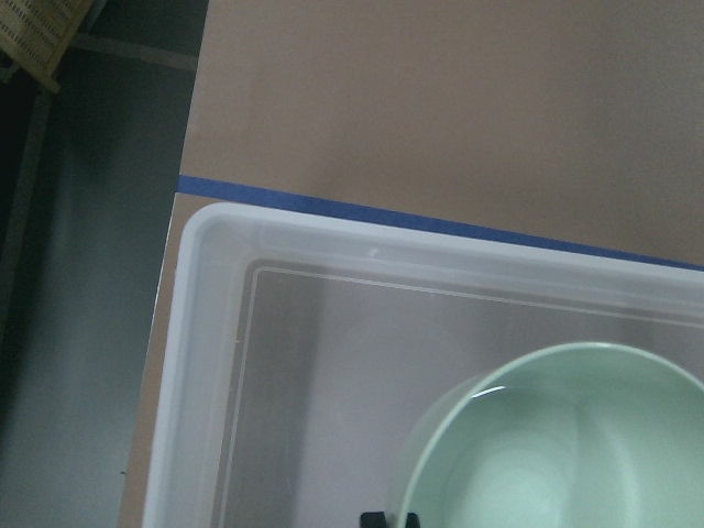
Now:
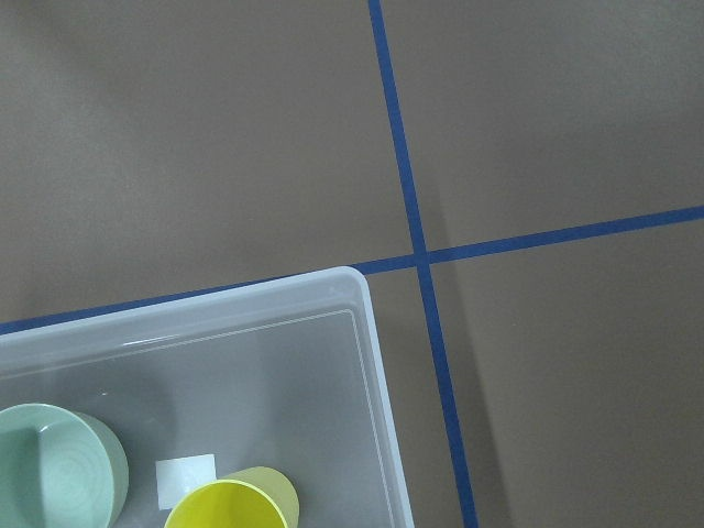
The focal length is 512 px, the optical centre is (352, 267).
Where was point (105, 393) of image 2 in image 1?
[407, 335]
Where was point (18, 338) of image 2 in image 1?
[500, 252]
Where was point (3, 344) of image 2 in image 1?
[465, 253]
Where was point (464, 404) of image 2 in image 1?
out of view
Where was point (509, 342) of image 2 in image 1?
out of view
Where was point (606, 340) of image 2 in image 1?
out of view
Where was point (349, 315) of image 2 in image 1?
out of view
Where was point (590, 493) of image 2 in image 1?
out of view
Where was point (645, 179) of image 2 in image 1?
out of view
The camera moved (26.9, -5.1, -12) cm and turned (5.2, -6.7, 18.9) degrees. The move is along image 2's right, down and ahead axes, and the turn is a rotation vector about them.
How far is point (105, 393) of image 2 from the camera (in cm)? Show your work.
In image 1: (407, 335)
Lens distortion: small
Corrected for the turn = (407, 335) rotated by (-5.2, 6.7, -18.9) degrees = (497, 352)
Shift in x = 497 - 105 = 392 px
Pixels from centre = 497 - 352 = 145 px
Depth = (focal length * move right - pixels from centre * move ahead) / shift = (512 * 26.9 - 145 * (-12)) / 392 = (13772.8 - (-1740)) / 392 = 15512.8 / 392 = 39.6 cm
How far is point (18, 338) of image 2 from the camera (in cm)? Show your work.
In image 1: (500, 252)
Lens distortion: small
Corrected for the turn = (500, 252) rotated by (-5.2, 6.7, -18.9) degrees = (560, 239)
Shift in x = 560 - 18 = 542 px
Pixels from centre = 560 - 352 = 208 px
Depth = (focal length * move right - pixels from centre * move ahead) / shift = (512 * 26.9 - 208 * (-12)) / 542 = (13772.8 - (-2496)) / 542 = 16268.8 / 542 = 30.0 cm
